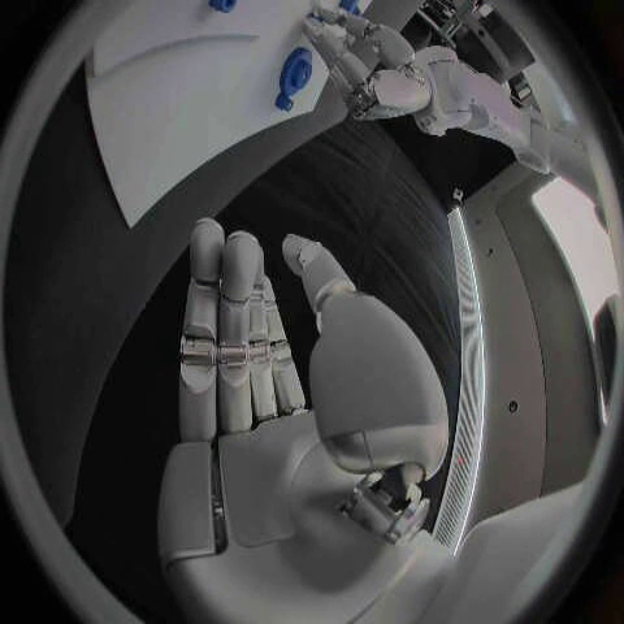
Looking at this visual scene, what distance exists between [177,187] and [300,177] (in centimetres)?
99.5

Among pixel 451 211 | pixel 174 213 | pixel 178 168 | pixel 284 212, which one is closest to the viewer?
pixel 178 168

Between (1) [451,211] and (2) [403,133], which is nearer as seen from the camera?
(2) [403,133]

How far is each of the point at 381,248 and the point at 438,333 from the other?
0.876 metres

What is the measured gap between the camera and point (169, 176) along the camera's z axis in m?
0.120

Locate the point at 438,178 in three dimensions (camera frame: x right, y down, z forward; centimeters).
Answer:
(221.9, -179.5, 212.7)

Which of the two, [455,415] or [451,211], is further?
[451,211]

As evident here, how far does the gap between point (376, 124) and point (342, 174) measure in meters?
1.552

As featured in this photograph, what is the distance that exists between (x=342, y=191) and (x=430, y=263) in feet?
3.720

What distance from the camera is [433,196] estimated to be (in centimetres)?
209.6

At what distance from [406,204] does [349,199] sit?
874 millimetres

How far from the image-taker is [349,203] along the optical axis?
109.6 cm

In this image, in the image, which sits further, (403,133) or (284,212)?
(403,133)

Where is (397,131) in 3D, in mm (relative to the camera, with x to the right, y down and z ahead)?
(1348, -2153, 1884)

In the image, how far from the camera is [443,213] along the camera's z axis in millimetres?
2189

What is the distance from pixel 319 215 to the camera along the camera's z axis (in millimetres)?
956

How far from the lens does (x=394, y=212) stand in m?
1.358

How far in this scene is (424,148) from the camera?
6.232 feet

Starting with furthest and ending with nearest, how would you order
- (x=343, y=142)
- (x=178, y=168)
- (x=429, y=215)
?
(x=429, y=215) > (x=343, y=142) > (x=178, y=168)

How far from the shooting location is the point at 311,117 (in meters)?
0.319

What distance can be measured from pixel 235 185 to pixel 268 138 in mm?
87

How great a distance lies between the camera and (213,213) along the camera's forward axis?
0.244 metres

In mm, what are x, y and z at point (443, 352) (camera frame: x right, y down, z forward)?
(1290, 311, 1339)
